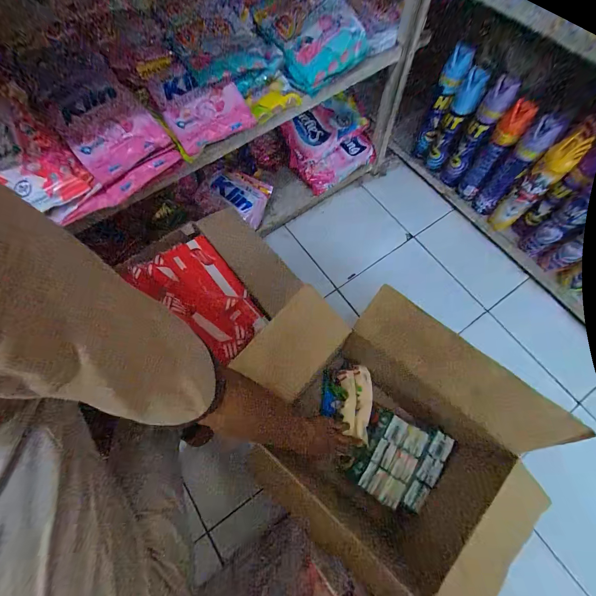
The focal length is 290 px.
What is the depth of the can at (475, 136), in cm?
85.7
